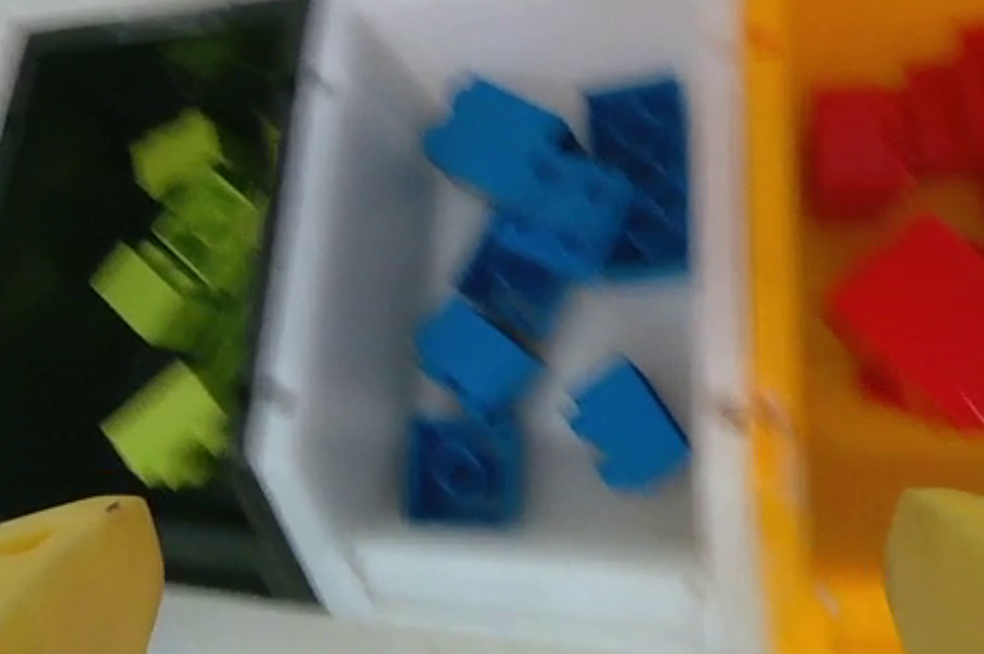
> Would pulling the lime green studded plastic bricks at (174,279) to the left bring it closer to the centre of the photo?
No.
> If you sort the lime green studded plastic bricks at (174,279) and the red studded bricks at (958,299) by negative x ascending, which is at index 0, the red studded bricks at (958,299) or the lime green studded plastic bricks at (174,279)?
The red studded bricks.
> Viewed from the camera, which direction does the red studded bricks at (958,299) move if it trades places with the blue studded bricks at (541,211): left or right?
Left.
